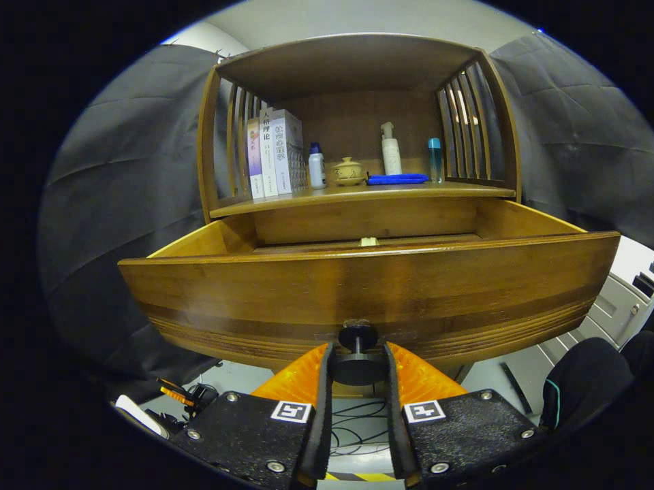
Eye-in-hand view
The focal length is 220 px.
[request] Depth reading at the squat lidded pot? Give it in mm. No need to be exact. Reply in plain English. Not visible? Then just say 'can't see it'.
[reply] I'd say 519 mm.
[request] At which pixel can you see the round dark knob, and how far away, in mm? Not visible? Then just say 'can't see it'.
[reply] x=357, y=367, 109 mm
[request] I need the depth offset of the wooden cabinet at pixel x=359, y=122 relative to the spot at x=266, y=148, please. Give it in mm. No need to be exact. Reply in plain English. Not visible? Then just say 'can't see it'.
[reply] About 94 mm further away.
